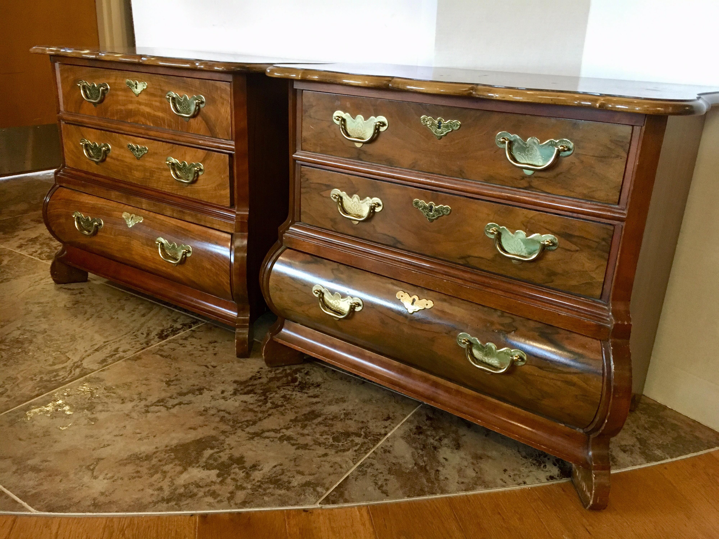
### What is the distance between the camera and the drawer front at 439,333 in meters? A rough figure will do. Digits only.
1.3

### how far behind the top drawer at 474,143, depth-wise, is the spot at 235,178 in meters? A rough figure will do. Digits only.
0.3

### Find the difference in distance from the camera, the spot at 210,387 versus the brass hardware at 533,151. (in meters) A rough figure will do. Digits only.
0.3

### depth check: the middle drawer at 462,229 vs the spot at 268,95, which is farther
spot at 268,95

